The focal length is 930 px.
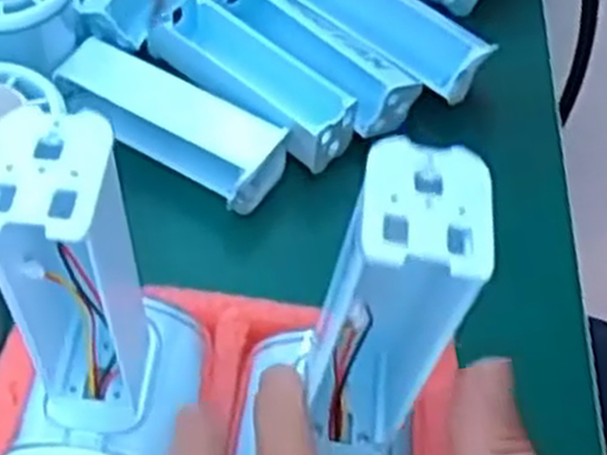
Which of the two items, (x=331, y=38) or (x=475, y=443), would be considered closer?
(x=475, y=443)

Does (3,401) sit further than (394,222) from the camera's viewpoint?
Yes

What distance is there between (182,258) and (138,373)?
0.425ft

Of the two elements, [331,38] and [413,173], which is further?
[331,38]

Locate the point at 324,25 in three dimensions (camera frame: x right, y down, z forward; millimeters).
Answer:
(9, -88, 411)

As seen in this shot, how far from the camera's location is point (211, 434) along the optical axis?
0.828 feet

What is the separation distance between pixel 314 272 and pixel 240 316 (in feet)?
0.309

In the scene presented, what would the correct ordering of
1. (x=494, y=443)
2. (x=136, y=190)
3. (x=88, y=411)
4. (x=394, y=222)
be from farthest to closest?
(x=136, y=190)
(x=88, y=411)
(x=494, y=443)
(x=394, y=222)

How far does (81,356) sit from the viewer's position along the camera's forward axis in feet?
0.865

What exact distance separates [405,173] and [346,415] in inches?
3.67

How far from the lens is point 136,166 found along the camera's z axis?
0.396 metres

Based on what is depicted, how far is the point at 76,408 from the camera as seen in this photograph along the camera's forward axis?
0.257 meters

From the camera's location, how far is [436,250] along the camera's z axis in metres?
0.187

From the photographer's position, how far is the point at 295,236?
1.313ft

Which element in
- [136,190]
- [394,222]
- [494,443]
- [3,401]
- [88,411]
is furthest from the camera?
[136,190]

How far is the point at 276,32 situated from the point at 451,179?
0.229 meters

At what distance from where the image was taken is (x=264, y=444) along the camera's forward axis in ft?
0.763

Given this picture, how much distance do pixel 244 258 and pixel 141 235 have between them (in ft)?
0.148

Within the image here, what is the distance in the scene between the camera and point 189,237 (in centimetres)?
39.3

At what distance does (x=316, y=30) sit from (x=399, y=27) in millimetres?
37

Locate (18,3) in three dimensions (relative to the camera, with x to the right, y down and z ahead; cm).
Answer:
(-11.4, -9.0, 36.4)

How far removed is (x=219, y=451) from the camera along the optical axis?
249 mm

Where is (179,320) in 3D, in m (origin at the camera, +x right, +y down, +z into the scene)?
(-0.038, 0.029, 0.285)
